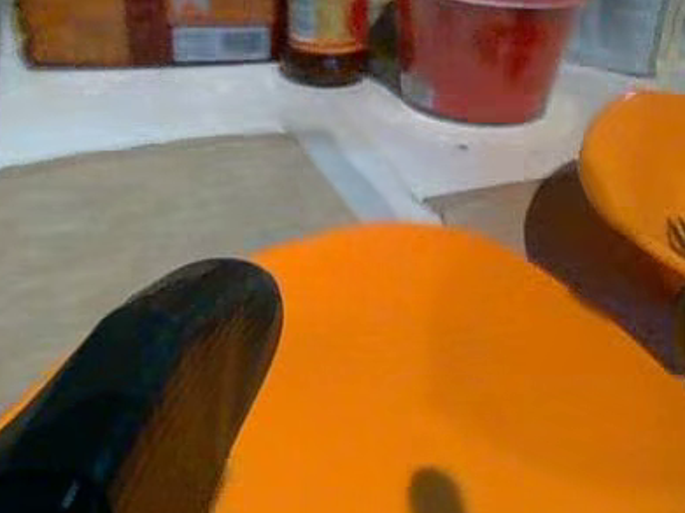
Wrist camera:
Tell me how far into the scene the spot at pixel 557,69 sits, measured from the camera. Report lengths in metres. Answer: approx. 0.454 m
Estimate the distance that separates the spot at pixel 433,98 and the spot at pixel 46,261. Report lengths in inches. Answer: approx. 9.9 in
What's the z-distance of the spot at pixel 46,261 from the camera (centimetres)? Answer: approx. 31.8 cm
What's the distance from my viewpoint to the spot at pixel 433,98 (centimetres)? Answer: approx. 45.4 cm
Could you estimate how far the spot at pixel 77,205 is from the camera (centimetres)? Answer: approx. 35.5 cm
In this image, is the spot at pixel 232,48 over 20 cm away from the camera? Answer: yes
